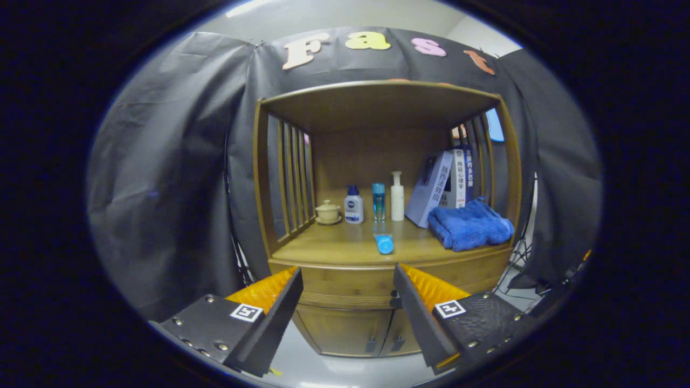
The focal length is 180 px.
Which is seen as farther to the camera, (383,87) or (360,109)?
(360,109)

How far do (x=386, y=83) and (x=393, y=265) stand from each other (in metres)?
0.400

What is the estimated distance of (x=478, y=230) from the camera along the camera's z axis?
10.86 inches

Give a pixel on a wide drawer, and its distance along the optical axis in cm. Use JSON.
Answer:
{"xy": [350, 283], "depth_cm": 30.5}

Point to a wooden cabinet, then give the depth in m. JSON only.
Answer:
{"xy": [302, 253], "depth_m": 0.351}

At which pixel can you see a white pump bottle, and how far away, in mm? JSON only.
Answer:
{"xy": [398, 196], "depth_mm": 575}

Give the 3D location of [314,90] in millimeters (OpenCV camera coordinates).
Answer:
(-71, -256, 285)

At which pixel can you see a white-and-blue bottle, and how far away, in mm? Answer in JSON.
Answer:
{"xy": [353, 205], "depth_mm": 563}

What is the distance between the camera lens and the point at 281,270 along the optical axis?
320mm

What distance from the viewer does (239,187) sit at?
0.632 metres

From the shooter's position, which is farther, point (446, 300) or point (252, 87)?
point (252, 87)

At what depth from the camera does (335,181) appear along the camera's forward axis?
0.656m

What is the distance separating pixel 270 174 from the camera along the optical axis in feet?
2.209

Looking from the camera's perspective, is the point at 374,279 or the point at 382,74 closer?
the point at 374,279

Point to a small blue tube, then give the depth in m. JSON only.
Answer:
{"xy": [383, 244], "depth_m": 0.328}

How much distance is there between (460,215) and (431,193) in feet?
0.391

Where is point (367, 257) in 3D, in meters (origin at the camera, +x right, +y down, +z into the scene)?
(0.035, 0.126, 0.328)

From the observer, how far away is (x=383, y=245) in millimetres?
328

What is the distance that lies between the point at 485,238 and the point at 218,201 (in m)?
0.874

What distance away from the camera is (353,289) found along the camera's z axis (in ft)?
1.007

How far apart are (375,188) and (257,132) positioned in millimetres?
397

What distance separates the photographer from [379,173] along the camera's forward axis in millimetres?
630

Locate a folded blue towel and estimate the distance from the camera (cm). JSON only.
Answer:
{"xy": [468, 224], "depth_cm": 29.8}
